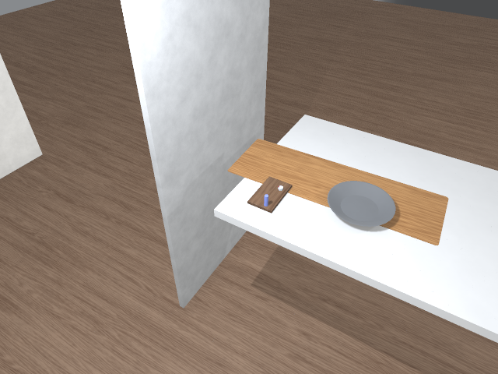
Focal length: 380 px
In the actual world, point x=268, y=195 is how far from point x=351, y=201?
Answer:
~9.3 inches.
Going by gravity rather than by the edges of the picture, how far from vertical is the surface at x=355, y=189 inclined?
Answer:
~61 degrees.
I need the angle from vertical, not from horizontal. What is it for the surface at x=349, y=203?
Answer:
~90 degrees.
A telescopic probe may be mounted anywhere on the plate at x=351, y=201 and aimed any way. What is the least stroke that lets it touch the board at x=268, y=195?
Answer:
~4.3 inches.
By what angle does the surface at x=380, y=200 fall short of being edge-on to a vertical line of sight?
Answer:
~61 degrees.
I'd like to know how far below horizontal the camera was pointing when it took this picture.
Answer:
~41 degrees.
